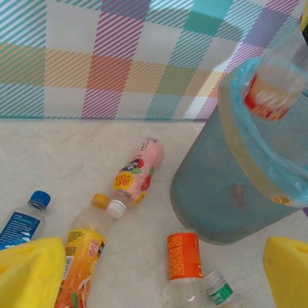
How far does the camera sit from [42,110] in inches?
23.05

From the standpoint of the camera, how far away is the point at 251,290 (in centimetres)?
49.2

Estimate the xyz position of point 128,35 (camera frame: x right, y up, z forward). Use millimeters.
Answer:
(-51, 237, 505)

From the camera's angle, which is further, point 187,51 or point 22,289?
point 187,51

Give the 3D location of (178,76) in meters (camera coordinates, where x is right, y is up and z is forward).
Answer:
(0.061, 0.195, 0.634)

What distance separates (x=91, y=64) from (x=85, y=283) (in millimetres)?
411

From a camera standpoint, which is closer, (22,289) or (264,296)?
(22,289)

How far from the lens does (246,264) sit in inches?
20.75

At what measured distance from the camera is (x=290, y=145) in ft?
1.678

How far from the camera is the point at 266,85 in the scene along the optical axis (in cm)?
28.3

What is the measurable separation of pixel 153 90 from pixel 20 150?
336mm

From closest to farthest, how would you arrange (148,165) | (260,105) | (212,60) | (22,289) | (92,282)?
(22,289)
(260,105)
(92,282)
(148,165)
(212,60)

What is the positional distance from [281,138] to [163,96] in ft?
1.018

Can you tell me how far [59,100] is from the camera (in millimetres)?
578

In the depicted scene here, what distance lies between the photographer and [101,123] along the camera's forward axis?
63.4 cm

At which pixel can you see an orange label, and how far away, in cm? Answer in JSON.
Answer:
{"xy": [184, 260], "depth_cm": 42.6}

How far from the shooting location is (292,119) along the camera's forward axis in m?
0.507

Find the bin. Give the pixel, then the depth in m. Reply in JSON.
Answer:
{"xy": [230, 186], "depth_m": 0.397}

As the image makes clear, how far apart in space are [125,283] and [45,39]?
0.454 meters
